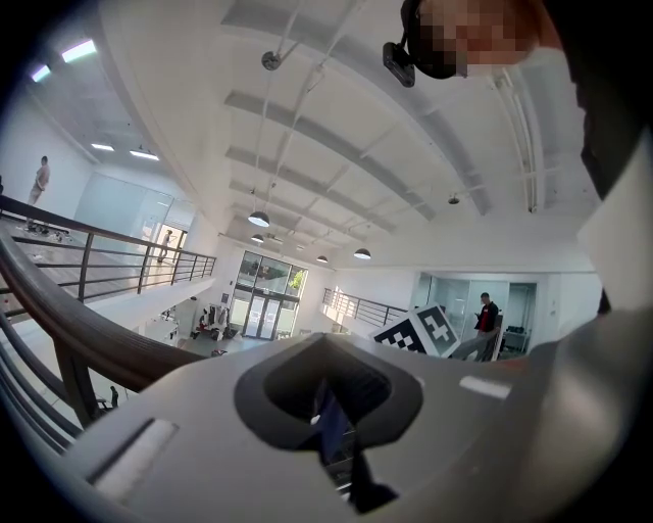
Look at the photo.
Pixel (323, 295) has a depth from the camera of 776 cm.
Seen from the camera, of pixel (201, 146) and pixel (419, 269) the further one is pixel (419, 269).
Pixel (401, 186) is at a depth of 307 cm.
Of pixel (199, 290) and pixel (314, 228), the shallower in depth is pixel (199, 290).
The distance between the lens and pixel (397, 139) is 201 cm.
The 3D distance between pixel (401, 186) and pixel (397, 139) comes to 123 cm.
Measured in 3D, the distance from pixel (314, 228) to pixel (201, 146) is 455 cm.
